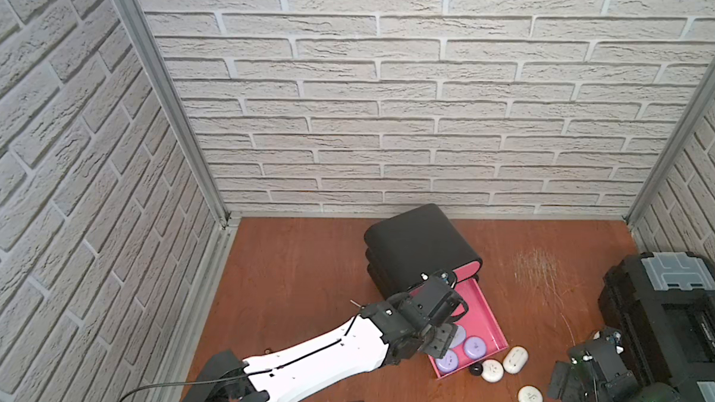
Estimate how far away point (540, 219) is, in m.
1.25
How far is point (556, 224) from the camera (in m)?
1.23
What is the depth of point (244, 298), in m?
1.06
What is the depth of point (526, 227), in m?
1.22
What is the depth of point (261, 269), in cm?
110.9
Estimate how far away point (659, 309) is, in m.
0.84
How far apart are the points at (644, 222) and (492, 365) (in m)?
0.67
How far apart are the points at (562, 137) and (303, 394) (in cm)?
89.2
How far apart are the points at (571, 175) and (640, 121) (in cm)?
20.4
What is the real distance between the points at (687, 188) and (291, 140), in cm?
97.6
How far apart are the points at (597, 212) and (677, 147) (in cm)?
27.9
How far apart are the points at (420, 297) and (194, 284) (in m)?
0.76
